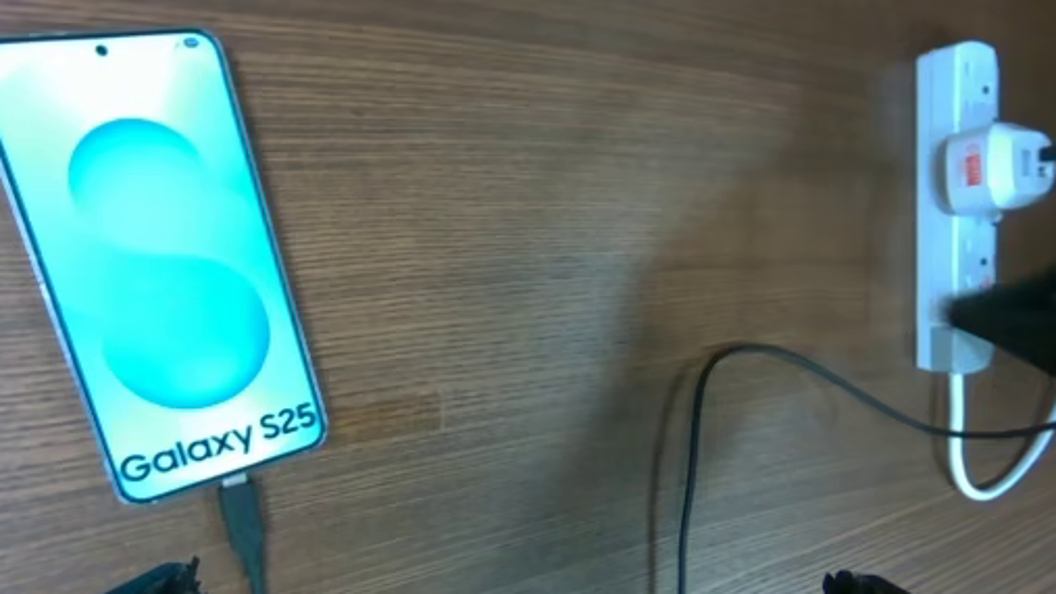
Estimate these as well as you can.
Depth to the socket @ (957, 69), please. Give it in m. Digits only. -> 0.403
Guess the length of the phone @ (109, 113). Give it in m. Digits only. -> 0.145
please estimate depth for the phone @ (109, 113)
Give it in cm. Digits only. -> 20.8
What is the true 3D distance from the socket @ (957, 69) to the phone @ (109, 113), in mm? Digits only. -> 446
